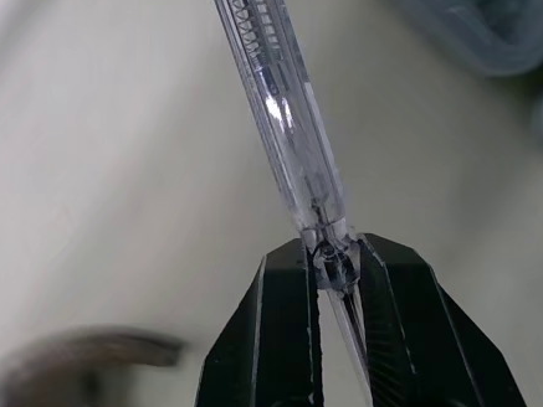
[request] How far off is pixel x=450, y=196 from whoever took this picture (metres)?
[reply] 0.157 metres.
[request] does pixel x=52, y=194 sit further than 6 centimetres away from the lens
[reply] Yep.
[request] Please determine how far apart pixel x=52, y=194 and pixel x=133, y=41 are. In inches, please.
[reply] 2.2 inches.
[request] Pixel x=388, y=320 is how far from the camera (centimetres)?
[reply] 6.9 centimetres.
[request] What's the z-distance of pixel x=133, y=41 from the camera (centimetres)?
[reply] 15.4 centimetres.
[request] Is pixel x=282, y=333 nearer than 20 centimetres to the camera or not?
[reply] Yep.
